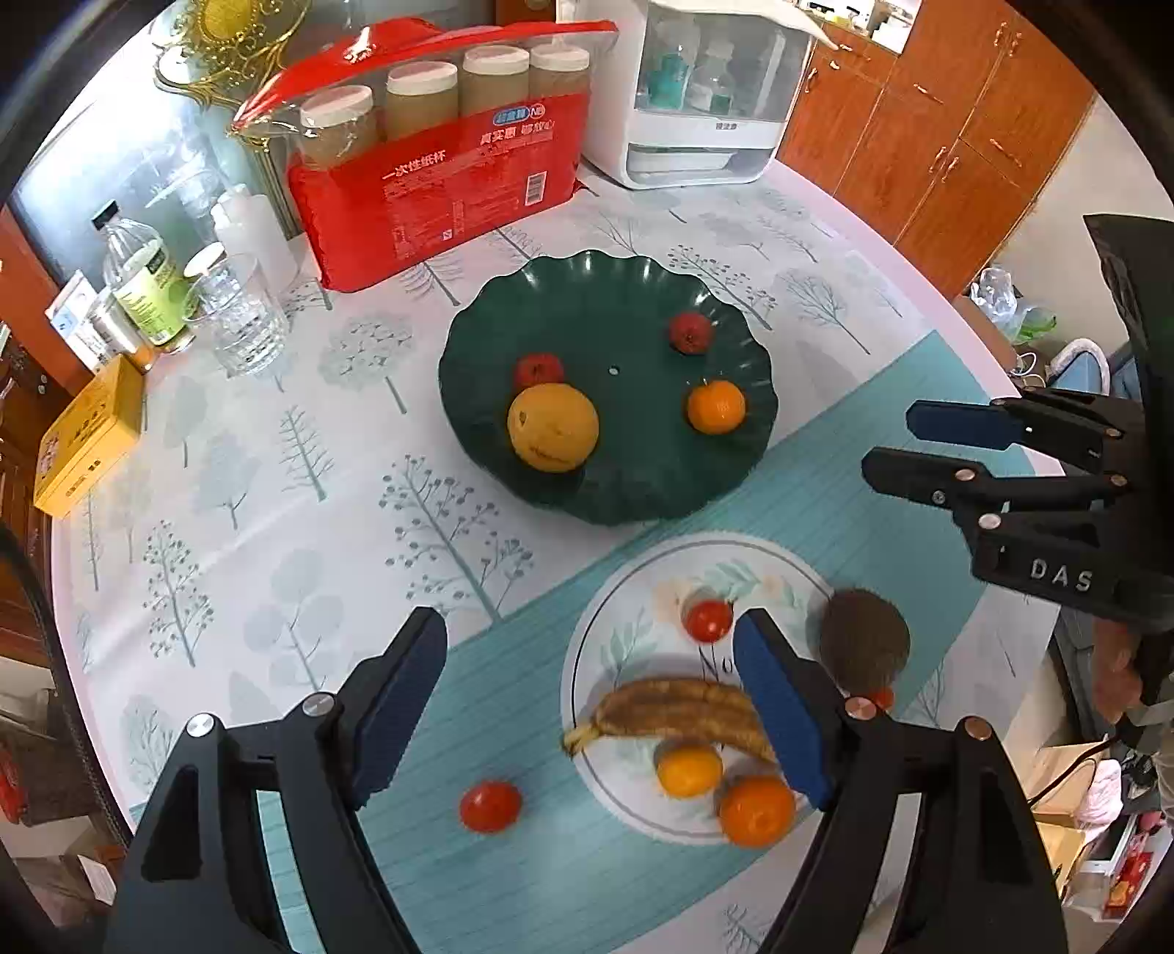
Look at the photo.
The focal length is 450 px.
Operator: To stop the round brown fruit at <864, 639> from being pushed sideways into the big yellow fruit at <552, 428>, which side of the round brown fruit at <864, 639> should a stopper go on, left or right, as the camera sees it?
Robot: Left
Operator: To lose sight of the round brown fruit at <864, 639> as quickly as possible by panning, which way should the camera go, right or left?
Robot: Left
